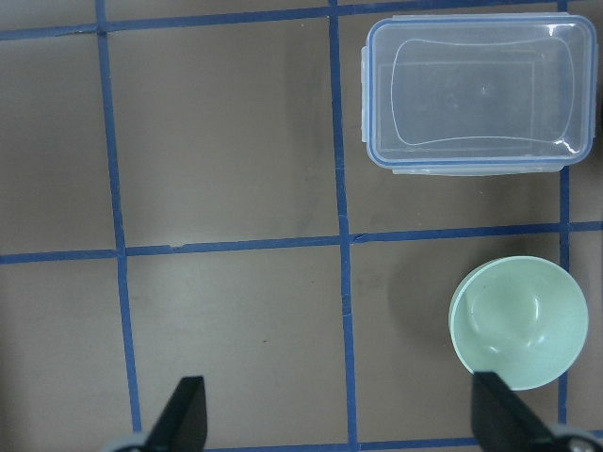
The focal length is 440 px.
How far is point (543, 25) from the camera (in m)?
0.381
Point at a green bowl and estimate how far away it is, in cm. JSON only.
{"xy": [518, 319], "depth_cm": 47.6}
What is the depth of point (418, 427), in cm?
49.7
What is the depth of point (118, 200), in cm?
47.7
